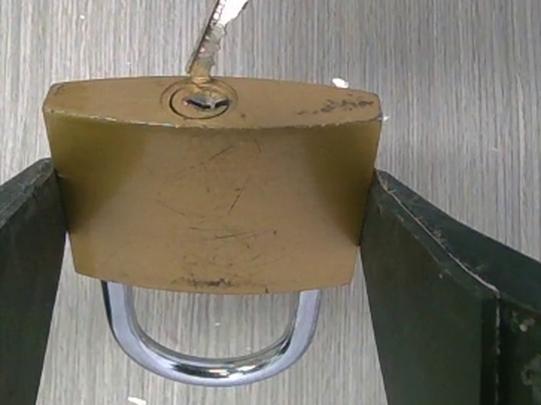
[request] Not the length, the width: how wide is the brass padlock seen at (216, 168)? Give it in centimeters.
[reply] 6
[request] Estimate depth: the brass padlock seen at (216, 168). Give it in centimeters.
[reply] 13
